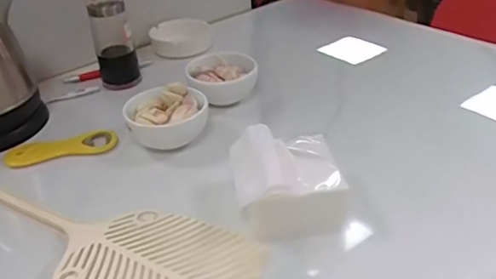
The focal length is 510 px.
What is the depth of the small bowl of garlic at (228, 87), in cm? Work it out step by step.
Edges: (184, 73), (257, 73)
Physical size ≈ 10.1 cm
Size in pixels = 257 - 184 = 73 px
Distance = focal length * physical size / size in pixels = 510 * 10.1 / 73 = 70.6 cm
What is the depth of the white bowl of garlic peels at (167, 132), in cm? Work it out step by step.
Edges: (122, 114), (208, 114)
Physical size ≈ 10.3 cm
Size in pixels = 208 - 122 = 86 px
Distance = focal length * physical size / size in pixels = 510 * 10.3 / 86 = 61.1 cm
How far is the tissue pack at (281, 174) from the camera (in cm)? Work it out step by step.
Edges: (234, 183), (347, 183)
Physical size ≈ 10.8 cm
Size in pixels = 347 - 234 = 113 px
Distance = focal length * physical size / size in pixels = 510 * 10.8 / 113 = 48.7 cm
